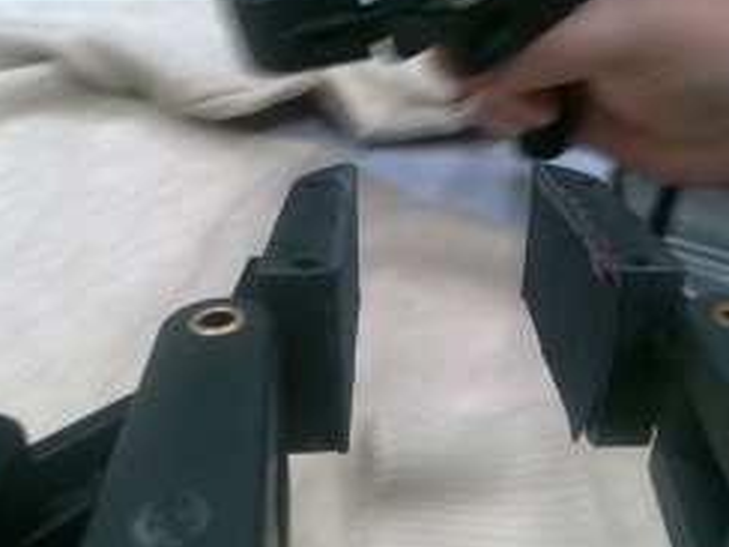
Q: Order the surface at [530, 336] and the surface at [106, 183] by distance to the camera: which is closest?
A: the surface at [530, 336]
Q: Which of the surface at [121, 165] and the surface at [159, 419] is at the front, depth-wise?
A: the surface at [159, 419]
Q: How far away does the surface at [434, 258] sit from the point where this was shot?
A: 0.258 m
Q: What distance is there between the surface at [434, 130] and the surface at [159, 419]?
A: 0.278 m
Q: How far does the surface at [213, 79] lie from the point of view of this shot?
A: 0.294 m
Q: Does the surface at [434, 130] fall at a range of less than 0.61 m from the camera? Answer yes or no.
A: yes
